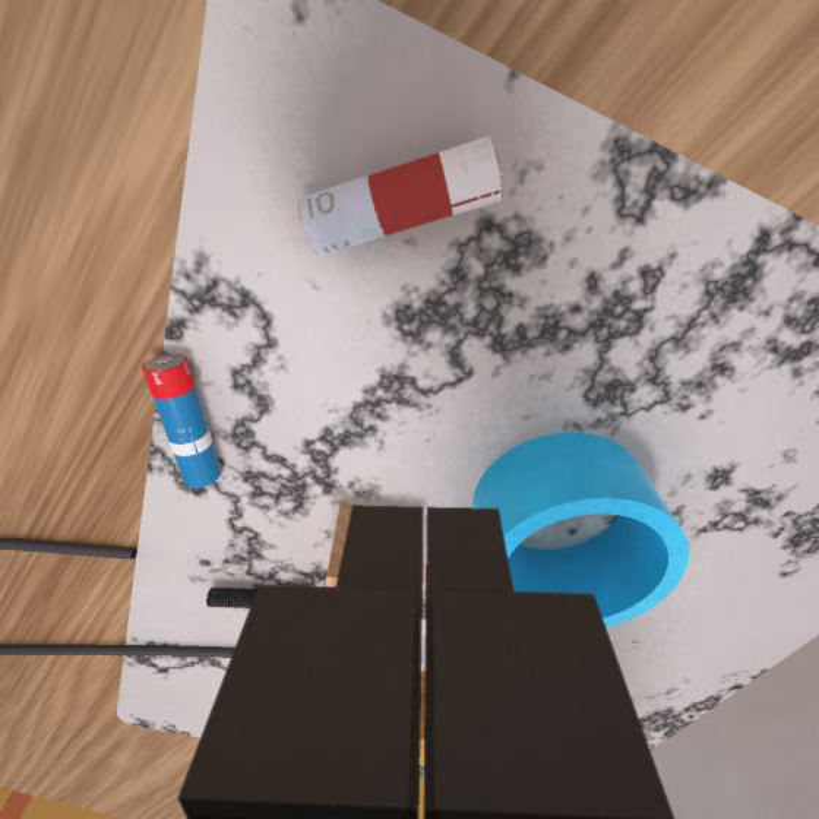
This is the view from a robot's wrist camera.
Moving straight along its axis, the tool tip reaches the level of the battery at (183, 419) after eleven centimetres.
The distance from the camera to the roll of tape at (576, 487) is twenty centimetres.
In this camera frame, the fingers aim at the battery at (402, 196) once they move up.
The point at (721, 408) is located twenty centimetres from the end effector's fingertips.
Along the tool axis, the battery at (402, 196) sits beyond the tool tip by ten centimetres.
